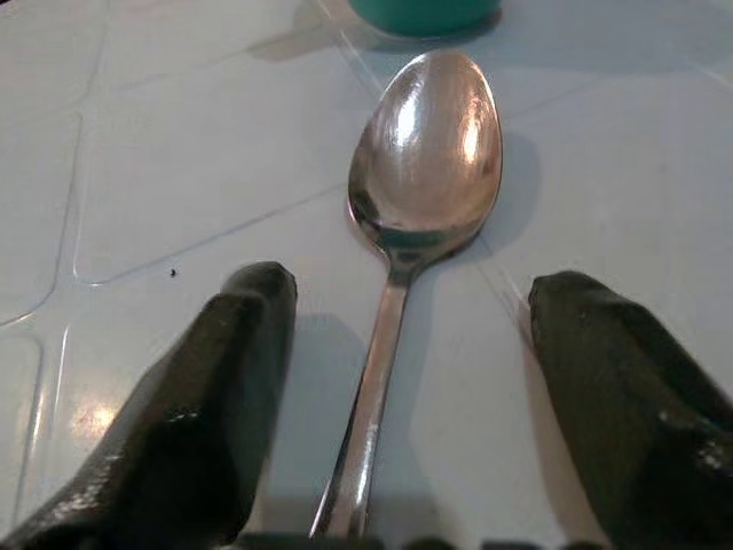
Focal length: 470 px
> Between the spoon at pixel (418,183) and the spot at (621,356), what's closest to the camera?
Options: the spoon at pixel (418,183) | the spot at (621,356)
the spot at (621,356)
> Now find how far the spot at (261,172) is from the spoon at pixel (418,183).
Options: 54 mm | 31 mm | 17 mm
54 mm
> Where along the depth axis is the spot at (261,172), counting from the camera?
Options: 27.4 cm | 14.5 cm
14.5 cm
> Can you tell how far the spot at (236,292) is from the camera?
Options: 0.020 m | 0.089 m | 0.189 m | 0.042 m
0.089 m
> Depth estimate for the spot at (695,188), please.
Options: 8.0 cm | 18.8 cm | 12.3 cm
12.3 cm
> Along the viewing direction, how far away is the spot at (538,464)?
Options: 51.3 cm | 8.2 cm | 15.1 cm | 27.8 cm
8.2 cm
